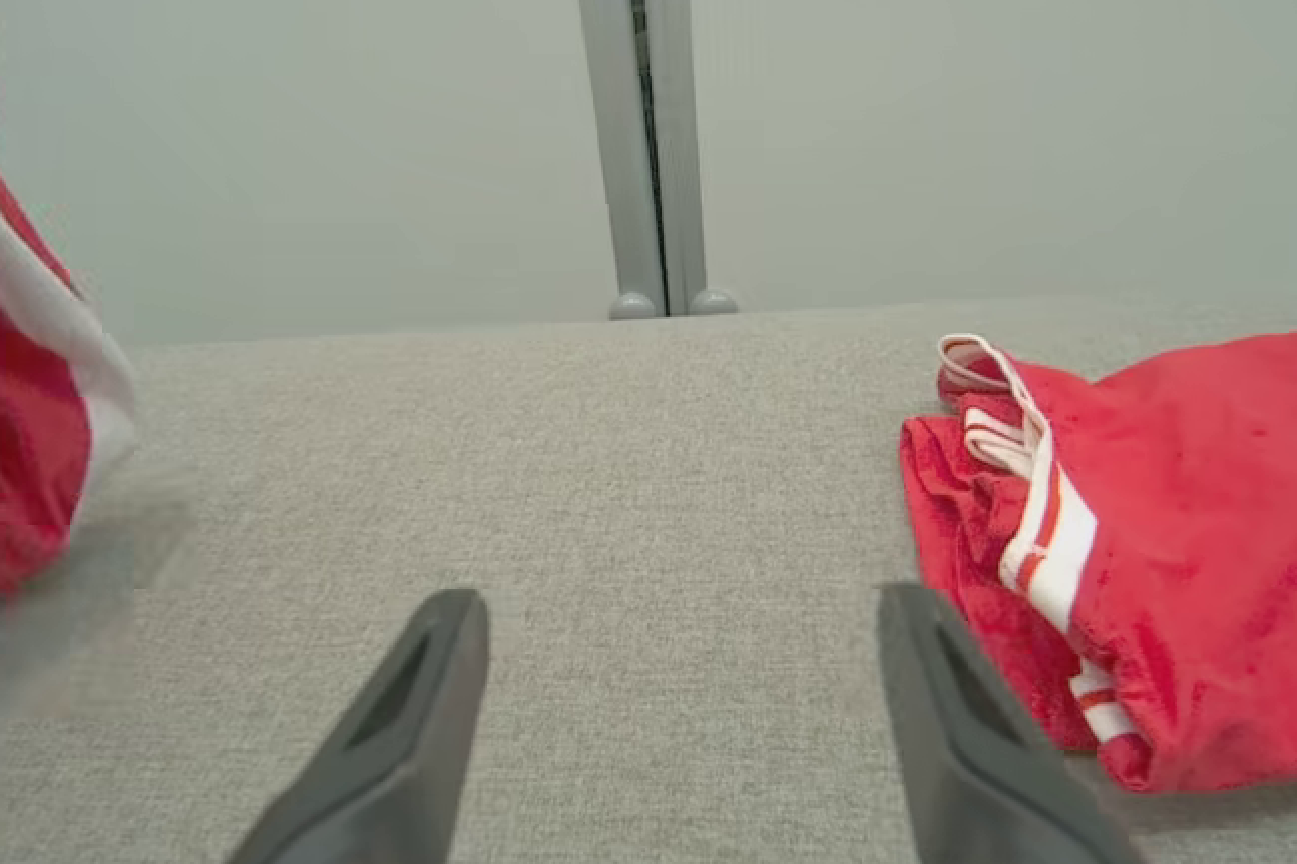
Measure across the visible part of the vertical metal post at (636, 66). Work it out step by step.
True span ≈ 7.8 cm
Endpoints: (588, 72), (692, 60)
Apparent span = √((692 − 588)² + (72 − 60)²) = 105 px
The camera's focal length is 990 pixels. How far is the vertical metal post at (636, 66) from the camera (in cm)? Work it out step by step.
Depth = focal length × true span / apparent span = 990 × 7.8 / 105 = 73.5 cm
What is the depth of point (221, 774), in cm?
24.9
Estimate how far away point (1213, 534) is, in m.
0.244
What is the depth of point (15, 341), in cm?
28.0
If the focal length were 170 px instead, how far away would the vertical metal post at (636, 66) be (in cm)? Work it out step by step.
Depth = focal length × true span / apparent span = 170 × 7.8 / 105 = 12.6 cm
